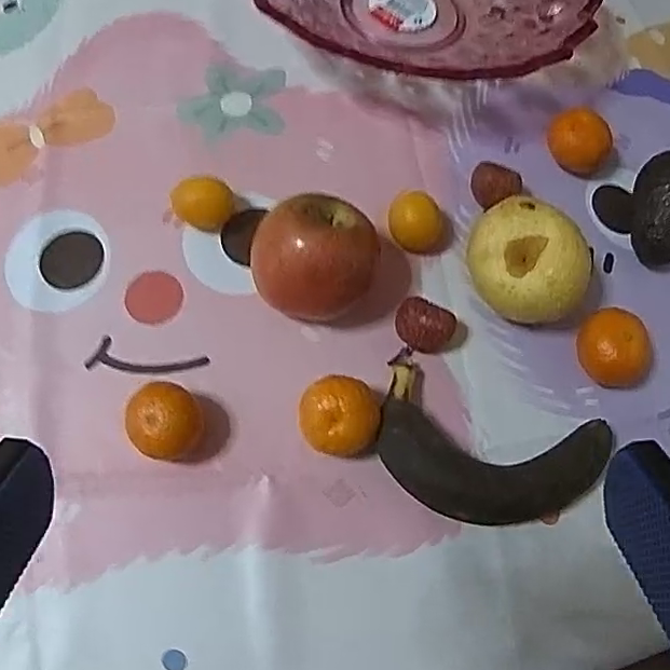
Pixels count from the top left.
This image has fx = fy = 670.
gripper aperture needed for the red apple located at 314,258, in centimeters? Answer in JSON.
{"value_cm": 6.5}
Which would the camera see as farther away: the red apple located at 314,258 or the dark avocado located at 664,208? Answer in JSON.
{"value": "dark avocado"}
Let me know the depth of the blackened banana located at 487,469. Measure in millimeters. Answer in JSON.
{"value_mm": 317}
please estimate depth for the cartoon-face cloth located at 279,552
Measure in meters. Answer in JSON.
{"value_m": 0.310}
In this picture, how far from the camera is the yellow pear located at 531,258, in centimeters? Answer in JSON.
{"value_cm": 34.7}
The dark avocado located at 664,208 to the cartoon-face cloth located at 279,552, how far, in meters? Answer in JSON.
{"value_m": 0.301}
